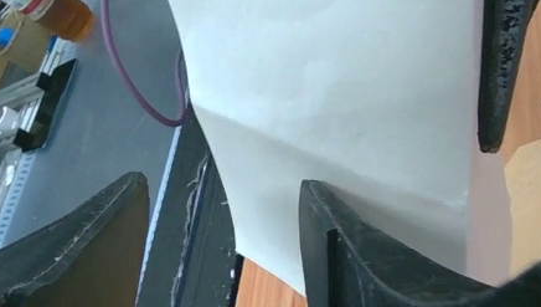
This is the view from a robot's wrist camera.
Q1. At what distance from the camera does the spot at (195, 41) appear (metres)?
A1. 0.160

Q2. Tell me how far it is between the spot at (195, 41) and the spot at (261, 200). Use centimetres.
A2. 5.8

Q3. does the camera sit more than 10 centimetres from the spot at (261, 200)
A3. Yes.

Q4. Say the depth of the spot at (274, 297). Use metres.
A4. 0.425

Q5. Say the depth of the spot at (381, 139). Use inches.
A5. 5.1

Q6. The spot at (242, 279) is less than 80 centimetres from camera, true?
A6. Yes.

